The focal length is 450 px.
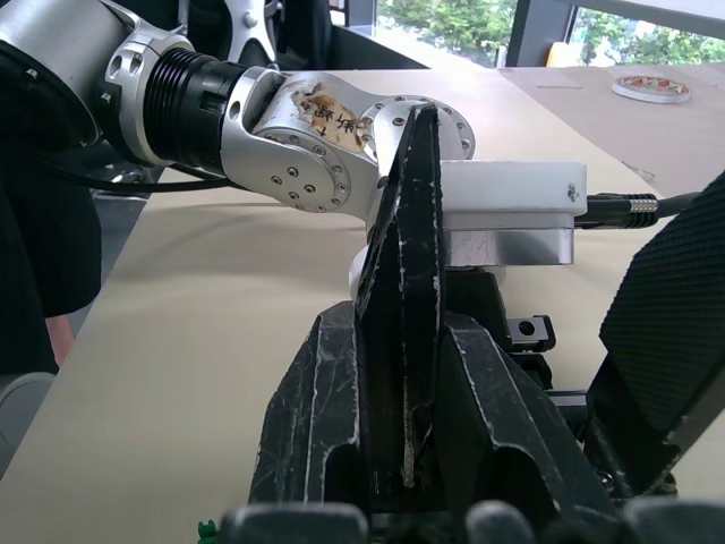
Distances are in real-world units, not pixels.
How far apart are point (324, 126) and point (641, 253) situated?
138mm

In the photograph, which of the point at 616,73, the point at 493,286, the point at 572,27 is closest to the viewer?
the point at 493,286

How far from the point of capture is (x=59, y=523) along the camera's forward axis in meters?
0.135

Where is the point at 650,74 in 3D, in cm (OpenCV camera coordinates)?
(38.4, -26.2, 60.1)

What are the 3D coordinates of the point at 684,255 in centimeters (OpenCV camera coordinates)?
(5.8, -0.2, 8.1)

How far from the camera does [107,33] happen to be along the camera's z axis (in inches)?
7.89

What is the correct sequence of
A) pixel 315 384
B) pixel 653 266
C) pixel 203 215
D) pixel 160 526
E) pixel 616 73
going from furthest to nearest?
1. pixel 616 73
2. pixel 203 215
3. pixel 160 526
4. pixel 653 266
5. pixel 315 384

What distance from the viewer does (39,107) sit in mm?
194

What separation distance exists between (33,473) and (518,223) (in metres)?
0.180

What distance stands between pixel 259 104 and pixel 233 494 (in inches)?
6.39

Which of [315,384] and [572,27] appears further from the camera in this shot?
[572,27]

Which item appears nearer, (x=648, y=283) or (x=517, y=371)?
(x=517, y=371)

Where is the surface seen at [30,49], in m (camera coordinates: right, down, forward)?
(-0.143, -0.090, 0.178)

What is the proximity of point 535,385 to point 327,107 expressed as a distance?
162 mm

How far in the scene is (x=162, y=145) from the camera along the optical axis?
213 millimetres

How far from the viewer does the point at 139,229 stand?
0.886 feet

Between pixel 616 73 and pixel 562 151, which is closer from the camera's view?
pixel 562 151

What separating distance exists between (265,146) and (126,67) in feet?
0.250

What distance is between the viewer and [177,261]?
0.808 ft

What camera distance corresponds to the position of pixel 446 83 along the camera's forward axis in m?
0.541

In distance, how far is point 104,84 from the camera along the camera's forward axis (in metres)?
0.200

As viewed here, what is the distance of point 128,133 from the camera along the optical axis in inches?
8.21
